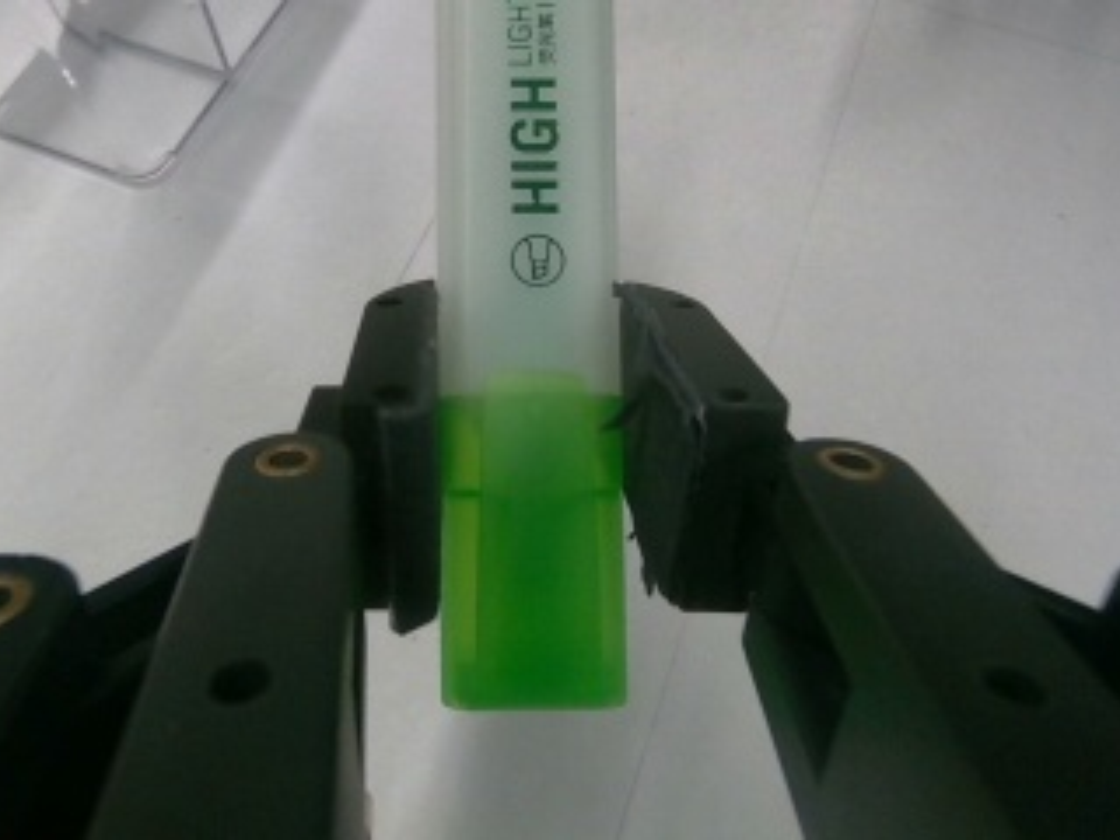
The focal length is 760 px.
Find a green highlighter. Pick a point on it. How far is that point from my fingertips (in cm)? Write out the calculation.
Where the fingertips would meet: at (509, 387), depth ≈ 10.8 cm
Green highlighter: at (530, 407), depth ≈ 8.8 cm
Forward = object depth − fingertip depth = 8.8 − 10.8 = -2.0 cm
Right of the fingertips ≈ 0.2 cm
Down from the fingertips ≈ 0.3 cm
Straight-line distance = √(forward² + right² + down²) = √((-2.0)² + 0.2² + 0.3²) = 2.0 cm
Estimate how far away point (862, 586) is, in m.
0.062
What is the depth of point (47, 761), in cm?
5.7
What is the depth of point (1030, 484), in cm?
17.3
